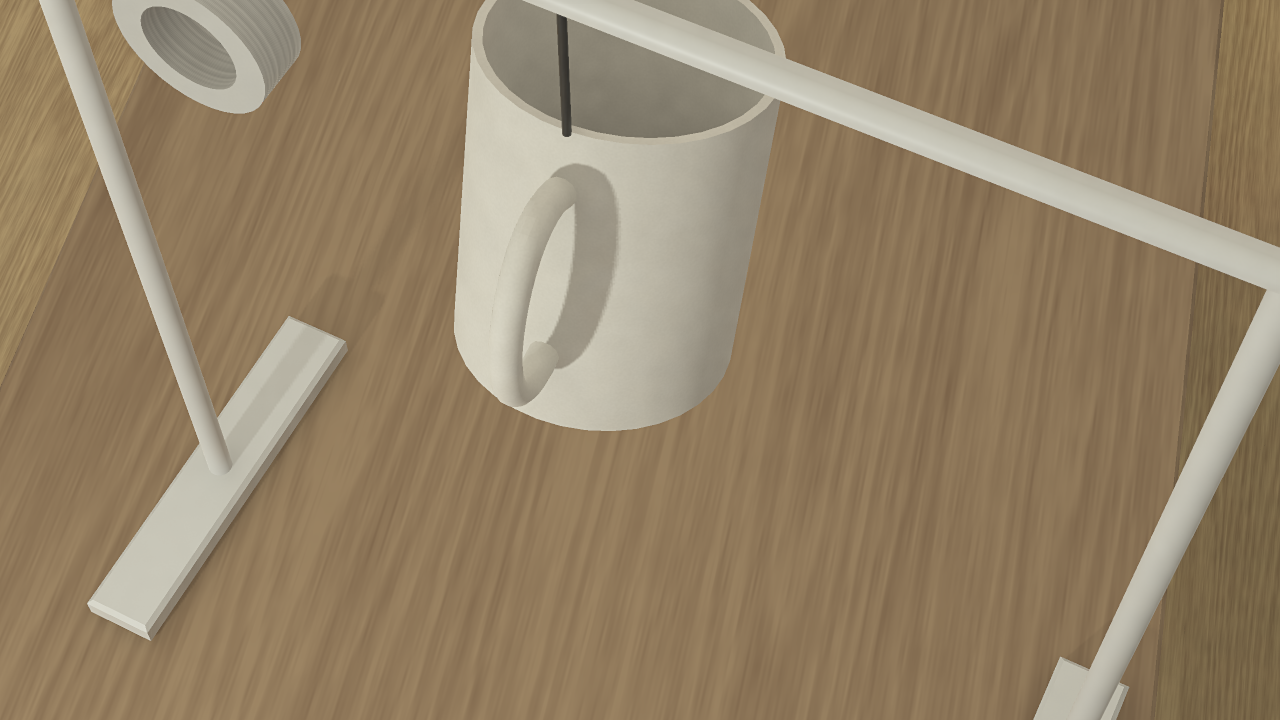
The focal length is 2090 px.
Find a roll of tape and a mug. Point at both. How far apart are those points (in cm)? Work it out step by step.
Roll of tape: at (201, 58), depth ≈ 61.3 cm
Mug: at (606, 216), depth ≈ 59.1 cm
Offset in the image plane ≈ 12.9 cm
Depth offset = 61.3 - 59.1 = 2.2 cm
Distance = sqrt(offset in the image plane^2 + depth offset^2) = sqrt(12.9^2 + 2.2^2) = 13.1 cm
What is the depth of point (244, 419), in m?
0.916
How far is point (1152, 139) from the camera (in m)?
1.013
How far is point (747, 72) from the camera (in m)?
0.509
